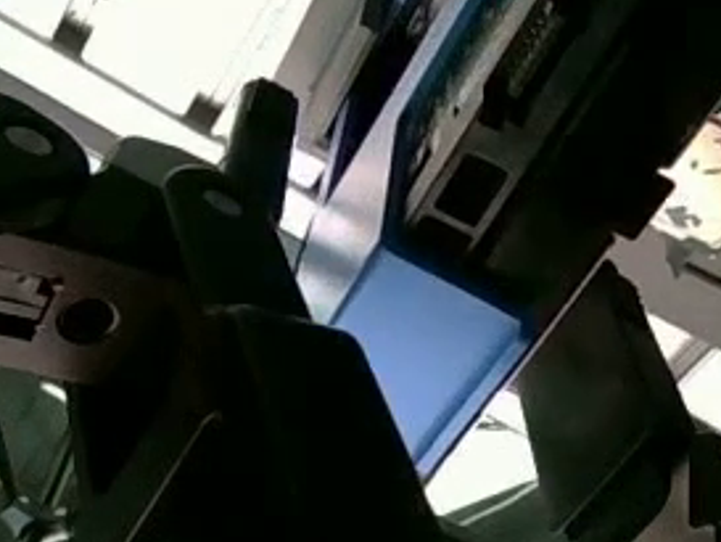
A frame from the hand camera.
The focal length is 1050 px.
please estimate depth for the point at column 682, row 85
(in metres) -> The depth is 0.111 metres.
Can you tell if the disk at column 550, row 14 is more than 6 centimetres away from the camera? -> Yes.
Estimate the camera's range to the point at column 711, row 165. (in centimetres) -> It's 26.4 centimetres away.
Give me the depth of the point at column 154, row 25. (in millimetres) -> Roughly 274 millimetres from the viewpoint.
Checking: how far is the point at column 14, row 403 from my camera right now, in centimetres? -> Close to 141.0 centimetres.
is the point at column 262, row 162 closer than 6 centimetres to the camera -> No.
